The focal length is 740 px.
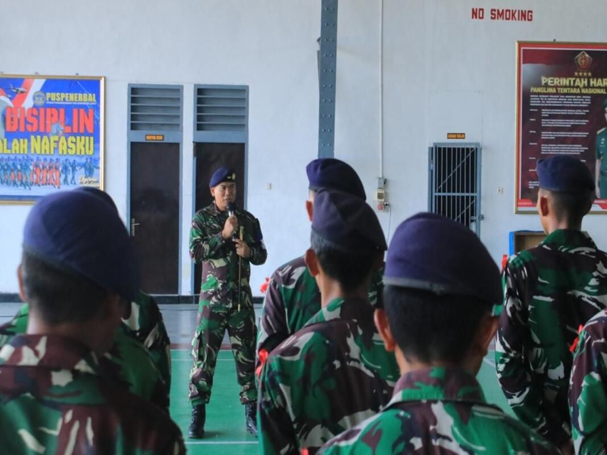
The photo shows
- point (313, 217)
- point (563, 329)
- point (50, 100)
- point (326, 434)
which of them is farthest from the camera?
point (50, 100)

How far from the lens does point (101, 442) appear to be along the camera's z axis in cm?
117

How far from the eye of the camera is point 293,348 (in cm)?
181

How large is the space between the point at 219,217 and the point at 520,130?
7.38 metres

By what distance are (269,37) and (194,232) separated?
658 cm

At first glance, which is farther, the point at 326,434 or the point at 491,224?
the point at 491,224

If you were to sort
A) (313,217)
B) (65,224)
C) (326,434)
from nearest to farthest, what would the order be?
1. (65,224)
2. (326,434)
3. (313,217)

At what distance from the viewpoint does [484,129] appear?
37.2 ft

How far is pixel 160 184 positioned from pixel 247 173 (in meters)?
1.33

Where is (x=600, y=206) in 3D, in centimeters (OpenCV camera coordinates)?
(467, -33, 1151)

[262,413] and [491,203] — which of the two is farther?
[491,203]

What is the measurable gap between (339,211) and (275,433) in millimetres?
634

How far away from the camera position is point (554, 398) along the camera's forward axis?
108 inches

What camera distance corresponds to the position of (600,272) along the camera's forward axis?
272 centimetres

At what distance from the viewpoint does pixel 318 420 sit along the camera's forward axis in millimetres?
1798

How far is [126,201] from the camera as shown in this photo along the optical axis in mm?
11165

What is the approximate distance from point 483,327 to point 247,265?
4238 mm

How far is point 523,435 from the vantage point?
1.13 meters

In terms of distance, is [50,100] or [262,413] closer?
[262,413]

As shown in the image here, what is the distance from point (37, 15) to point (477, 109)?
6.78 meters

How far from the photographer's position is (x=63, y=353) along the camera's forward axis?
1206 millimetres

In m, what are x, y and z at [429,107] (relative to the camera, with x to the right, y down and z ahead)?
(1.95, -1.85, 11.31)

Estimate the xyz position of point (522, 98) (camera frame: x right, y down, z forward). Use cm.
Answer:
(341, -201, 1142)
